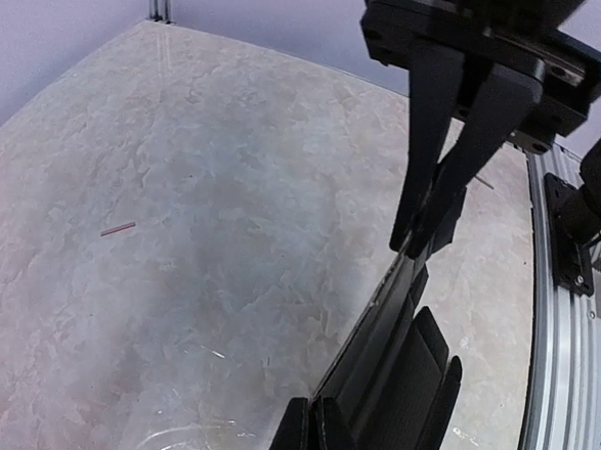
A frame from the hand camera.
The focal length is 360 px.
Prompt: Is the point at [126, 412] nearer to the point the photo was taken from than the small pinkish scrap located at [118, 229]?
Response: Yes.

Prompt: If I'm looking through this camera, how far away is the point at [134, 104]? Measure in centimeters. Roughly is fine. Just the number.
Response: 41

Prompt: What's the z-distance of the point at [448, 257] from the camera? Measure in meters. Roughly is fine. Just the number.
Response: 0.35

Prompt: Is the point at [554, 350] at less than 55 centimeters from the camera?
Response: Yes.

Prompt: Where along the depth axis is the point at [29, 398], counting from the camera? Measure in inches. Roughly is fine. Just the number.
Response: 8

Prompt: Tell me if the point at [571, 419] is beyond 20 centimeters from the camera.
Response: Yes.

